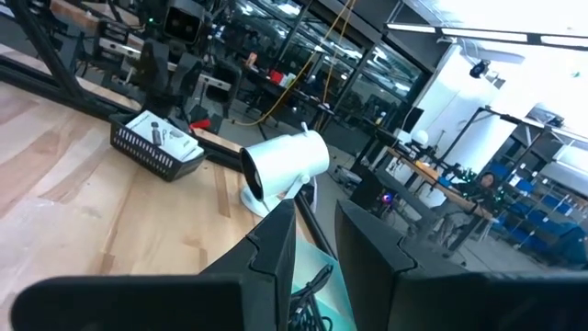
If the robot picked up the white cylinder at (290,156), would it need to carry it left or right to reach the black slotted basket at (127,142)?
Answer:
Left.
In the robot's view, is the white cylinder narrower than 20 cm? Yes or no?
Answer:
Yes.
